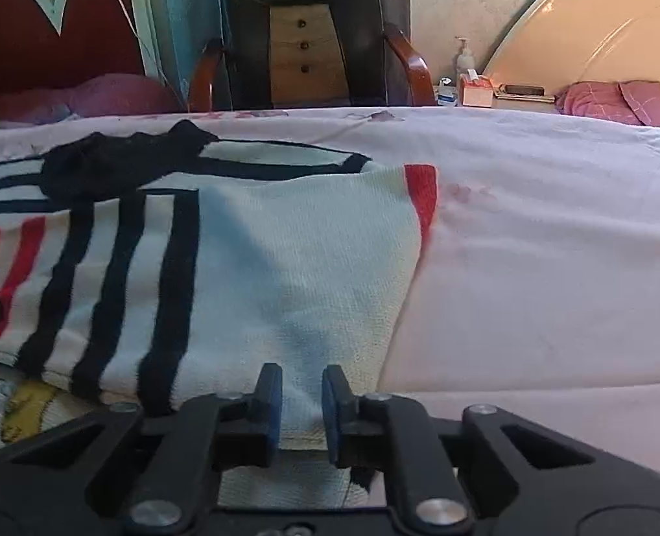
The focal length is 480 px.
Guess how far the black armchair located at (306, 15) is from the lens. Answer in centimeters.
118.5 cm.
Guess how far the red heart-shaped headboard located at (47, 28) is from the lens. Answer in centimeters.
143.9 cm.
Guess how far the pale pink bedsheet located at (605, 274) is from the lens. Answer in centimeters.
23.3 cm.
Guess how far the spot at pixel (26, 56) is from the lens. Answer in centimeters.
150.7 cm.
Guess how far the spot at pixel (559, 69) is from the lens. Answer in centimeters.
136.2 cm.
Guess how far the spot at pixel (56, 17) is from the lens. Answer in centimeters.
141.5 cm.
